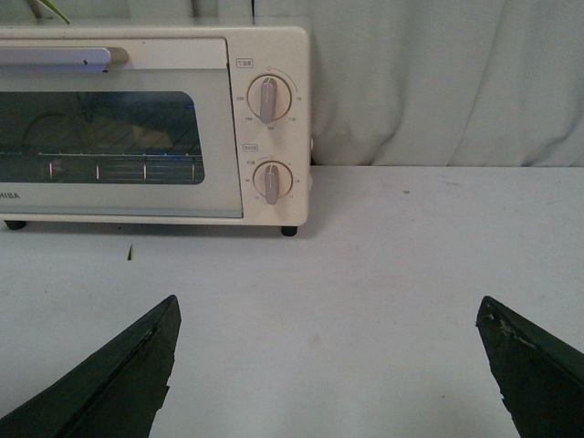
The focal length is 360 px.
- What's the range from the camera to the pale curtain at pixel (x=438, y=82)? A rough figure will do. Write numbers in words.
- Four hundred sixty-five millimetres.
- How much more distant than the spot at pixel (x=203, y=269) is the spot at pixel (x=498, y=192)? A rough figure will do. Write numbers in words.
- One hundred thirty-two millimetres.
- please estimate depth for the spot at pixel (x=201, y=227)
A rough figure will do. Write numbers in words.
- Four hundred two millimetres.
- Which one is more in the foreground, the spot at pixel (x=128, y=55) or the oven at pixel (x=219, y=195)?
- The spot at pixel (x=128, y=55).
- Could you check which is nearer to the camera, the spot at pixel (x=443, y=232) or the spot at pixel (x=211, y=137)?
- The spot at pixel (x=211, y=137).
